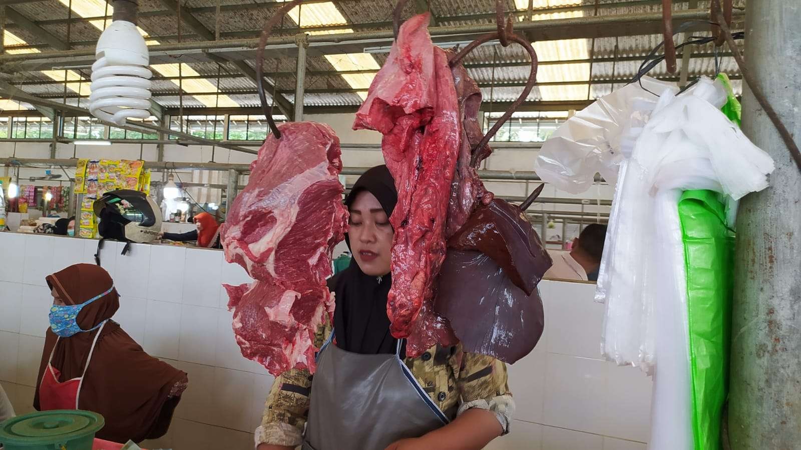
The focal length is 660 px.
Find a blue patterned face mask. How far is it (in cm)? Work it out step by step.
Position in the image: (70, 317)
Endpoints: (50, 328), (113, 288)
Span in pixels = sqrt((113 - 50)^2 + (328 - 288)^2) = 75 px
Real span: about 22.2 cm
Distance from the camera = focal length * real span / span in pixels = 660 * 22.2 / 75 = 195.4 cm
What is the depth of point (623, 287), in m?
0.866
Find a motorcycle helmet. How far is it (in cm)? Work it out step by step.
Position in the image: (127, 216)
Endpoints: (92, 205), (160, 226)
Span in pixels = sqrt((160 - 92)^2 + (226 - 205)^2) = 71 px
Real span: about 27.5 cm
Distance from the camera = focal length * real span / span in pixels = 660 * 27.5 / 71 = 255.6 cm
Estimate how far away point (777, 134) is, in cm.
81.5
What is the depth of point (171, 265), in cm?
235.5
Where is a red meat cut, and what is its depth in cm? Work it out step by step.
Position in the image: (416, 174)
Endpoints: (413, 18), (418, 355)
Span in pixels = sqrt((418 - 413)^2 + (355 - 18)^2) = 337 px
Real span: about 49.1 cm
Distance from the camera = focal length * real span / span in pixels = 660 * 49.1 / 337 = 96.2 cm
